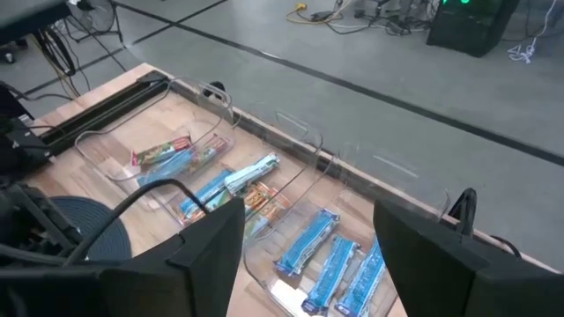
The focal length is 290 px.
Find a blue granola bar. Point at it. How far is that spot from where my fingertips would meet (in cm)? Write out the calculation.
Where the fingertips would meet: at (311, 208), depth ≈ 10.9 cm
Blue granola bar: at (291, 263), depth ≈ 41.7 cm
Ahead = object depth - fingertip depth = 41.7 - 10.9 = 30.8 cm
Right of the fingertips ≈ 0.1 cm
Down from the fingertips ≈ 13.4 cm
Total distance = sqrt(ahead^2 + right^2 + down^2) = sqrt(30.8^2 + 0.1^2 + 13.4^2) = 33.6 cm
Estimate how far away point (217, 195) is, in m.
0.50
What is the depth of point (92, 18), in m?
3.13
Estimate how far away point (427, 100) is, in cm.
204.9
